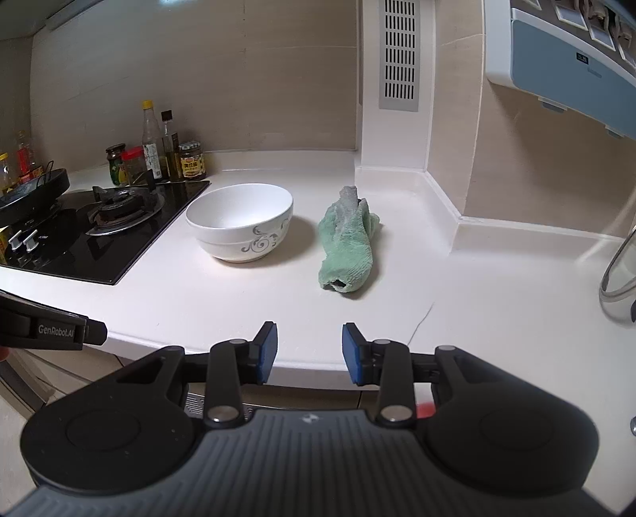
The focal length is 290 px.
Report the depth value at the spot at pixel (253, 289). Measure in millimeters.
Approx. 387 millimeters
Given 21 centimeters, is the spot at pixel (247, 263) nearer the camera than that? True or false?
False
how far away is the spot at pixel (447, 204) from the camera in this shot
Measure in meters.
Approx. 0.458 meters
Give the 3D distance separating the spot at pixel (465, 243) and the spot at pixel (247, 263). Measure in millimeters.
Approx. 334 millimeters
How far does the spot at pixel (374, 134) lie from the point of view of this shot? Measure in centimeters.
Approx. 58.9 centimeters
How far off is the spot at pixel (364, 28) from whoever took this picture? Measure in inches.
Approx. 17.9 inches
